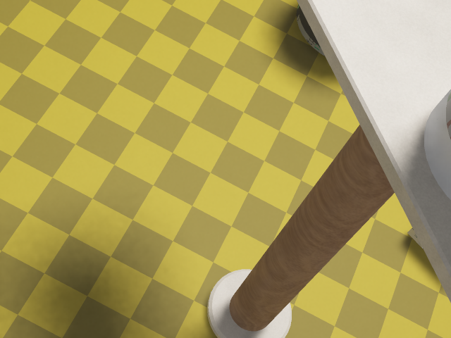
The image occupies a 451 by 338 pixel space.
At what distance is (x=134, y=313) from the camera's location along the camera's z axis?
47.9 centimetres

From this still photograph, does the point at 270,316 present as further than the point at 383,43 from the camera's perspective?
Yes

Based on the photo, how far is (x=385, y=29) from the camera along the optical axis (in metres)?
0.266

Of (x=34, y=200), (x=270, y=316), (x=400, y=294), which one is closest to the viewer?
(x=270, y=316)

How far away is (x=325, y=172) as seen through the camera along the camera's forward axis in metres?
0.339

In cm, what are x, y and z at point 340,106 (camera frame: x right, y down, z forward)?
(9.3, -5.0, 60.2)

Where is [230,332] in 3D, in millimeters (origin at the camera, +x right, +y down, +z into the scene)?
(3, 105, 480)

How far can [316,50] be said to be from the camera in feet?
2.021

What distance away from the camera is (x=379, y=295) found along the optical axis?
528 millimetres

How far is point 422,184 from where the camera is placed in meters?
0.237

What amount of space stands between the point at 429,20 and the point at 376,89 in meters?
0.043

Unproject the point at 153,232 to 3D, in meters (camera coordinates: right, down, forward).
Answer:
(-0.049, 0.043, 0.510)

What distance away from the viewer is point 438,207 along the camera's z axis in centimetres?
23.4

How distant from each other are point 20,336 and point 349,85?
0.293 m

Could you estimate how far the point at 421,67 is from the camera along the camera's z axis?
261mm

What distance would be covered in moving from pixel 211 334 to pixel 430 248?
0.278 metres

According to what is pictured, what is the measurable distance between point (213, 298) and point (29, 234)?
127 millimetres

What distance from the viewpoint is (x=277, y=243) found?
39.9 cm

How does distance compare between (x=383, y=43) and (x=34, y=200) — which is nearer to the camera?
(x=383, y=43)

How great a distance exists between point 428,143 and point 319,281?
11.54 inches

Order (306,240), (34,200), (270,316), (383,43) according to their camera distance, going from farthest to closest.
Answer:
1. (34,200)
2. (270,316)
3. (306,240)
4. (383,43)

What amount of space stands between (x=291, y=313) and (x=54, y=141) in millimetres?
202
